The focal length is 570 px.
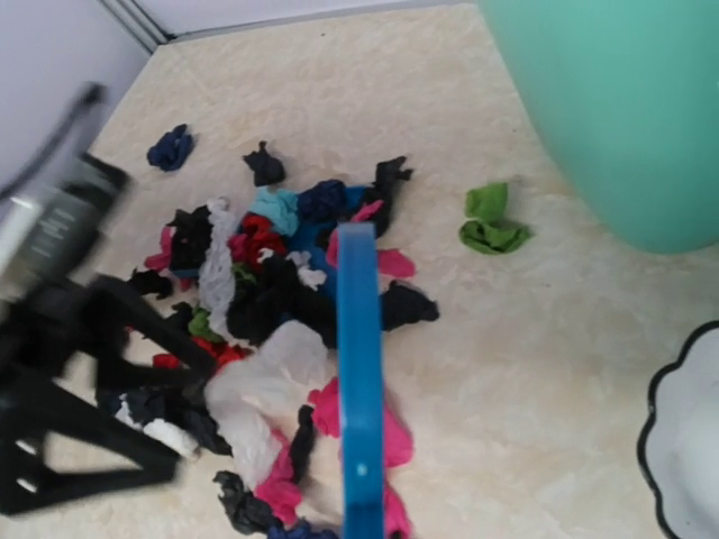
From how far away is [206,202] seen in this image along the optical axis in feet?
1.858

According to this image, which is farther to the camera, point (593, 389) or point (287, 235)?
point (287, 235)

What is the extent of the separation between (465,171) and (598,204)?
12.3cm

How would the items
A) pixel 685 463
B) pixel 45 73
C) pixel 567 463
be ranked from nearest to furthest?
1. pixel 685 463
2. pixel 567 463
3. pixel 45 73

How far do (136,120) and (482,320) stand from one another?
1.887 ft

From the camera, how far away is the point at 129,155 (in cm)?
69.4

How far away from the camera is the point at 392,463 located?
13.62 inches

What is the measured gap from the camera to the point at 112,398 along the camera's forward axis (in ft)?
1.551

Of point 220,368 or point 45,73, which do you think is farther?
point 45,73

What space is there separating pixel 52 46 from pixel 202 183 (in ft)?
1.281

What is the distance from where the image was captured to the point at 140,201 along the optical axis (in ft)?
2.059

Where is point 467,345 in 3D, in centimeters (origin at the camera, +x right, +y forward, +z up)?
(7.4, 36.4, -4.9)

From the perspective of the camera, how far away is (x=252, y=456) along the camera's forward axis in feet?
1.199

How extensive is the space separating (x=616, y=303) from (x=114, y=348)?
11.61 inches

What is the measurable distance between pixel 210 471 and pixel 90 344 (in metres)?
0.163

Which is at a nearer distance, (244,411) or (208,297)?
(244,411)

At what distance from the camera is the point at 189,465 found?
1.375 feet

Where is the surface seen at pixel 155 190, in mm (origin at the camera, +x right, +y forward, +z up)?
(-224, 624, 90)

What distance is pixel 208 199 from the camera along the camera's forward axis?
565 millimetres

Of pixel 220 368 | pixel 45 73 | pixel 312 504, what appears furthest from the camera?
pixel 45 73

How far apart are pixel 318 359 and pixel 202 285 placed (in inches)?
4.87

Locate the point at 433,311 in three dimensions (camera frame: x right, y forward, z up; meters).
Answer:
(0.053, 0.384, -0.028)

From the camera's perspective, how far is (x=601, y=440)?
0.298 meters
